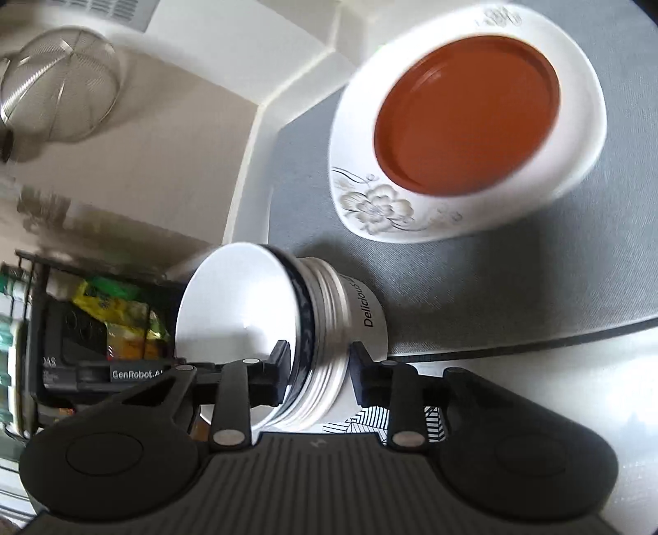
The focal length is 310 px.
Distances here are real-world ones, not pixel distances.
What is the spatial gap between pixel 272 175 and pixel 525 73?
1.018 ft

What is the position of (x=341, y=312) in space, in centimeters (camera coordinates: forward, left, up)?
(15.5, -0.7, -1.6)

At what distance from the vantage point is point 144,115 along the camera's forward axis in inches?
10.77

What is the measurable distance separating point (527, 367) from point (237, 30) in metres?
0.42

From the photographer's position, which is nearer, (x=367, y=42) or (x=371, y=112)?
(x=371, y=112)

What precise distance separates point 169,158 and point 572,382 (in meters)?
0.41

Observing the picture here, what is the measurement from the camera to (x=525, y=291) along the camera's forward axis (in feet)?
0.50

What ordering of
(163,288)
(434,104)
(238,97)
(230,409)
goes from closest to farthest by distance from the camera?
(230,409) < (434,104) < (238,97) < (163,288)

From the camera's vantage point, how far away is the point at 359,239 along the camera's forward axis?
262mm

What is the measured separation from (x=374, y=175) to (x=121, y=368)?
23.2 cm

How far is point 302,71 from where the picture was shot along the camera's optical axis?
0.33 meters

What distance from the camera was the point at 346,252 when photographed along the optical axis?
0.27 m

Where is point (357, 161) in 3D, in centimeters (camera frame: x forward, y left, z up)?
(23.9, -2.4, 9.8)

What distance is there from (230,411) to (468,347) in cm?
15.2

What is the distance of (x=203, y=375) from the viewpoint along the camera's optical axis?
9.0cm

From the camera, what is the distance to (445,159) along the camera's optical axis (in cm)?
19.6

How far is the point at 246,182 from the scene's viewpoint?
0.35m

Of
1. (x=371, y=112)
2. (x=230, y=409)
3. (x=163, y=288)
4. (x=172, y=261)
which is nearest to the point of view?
(x=230, y=409)

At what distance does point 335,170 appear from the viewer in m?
0.24

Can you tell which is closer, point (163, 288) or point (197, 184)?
point (197, 184)

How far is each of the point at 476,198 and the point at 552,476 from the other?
0.16 meters

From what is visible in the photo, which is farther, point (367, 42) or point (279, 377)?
point (367, 42)

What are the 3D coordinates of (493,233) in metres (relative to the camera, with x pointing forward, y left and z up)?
(0.175, -0.107, 0.030)
